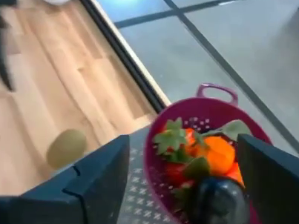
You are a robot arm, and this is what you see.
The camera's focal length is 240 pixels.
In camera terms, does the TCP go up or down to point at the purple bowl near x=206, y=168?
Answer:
Down.
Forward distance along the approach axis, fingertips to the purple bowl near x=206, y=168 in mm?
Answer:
111 mm.
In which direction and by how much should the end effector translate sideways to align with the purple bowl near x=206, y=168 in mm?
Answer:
Right by 31 mm.
